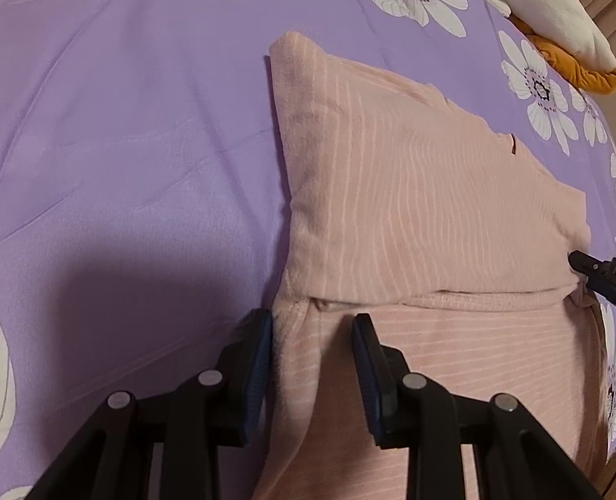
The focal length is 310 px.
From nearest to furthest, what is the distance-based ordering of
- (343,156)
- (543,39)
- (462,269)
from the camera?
1. (343,156)
2. (462,269)
3. (543,39)

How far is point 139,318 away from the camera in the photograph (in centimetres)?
9.4

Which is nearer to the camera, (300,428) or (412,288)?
(300,428)

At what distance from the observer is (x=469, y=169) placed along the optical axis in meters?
0.179

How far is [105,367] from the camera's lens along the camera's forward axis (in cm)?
8.3

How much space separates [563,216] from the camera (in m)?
0.229

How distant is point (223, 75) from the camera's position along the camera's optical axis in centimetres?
14.7

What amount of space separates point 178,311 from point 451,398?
0.091 meters

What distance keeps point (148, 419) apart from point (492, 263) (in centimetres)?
17.7

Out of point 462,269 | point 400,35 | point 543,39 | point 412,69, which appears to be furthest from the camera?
point 543,39

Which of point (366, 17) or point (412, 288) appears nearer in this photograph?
point (412, 288)

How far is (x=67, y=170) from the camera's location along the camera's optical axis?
0.099 metres

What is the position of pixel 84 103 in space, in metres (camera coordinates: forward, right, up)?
(0.110, -0.112, 0.072)

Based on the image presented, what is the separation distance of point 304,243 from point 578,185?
0.479 metres

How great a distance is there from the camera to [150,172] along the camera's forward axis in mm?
113

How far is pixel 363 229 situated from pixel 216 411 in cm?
8.2

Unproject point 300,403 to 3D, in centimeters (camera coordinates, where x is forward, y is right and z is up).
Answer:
(9.8, -0.3, -5.3)

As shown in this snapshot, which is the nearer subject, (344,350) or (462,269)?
(344,350)

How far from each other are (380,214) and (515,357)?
0.129m

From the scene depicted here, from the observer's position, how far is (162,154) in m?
0.118

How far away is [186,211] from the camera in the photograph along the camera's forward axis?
11.4cm

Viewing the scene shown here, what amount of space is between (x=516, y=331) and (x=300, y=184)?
0.159m

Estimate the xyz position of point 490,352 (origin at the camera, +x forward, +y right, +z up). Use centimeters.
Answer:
(14.2, 10.0, -5.7)
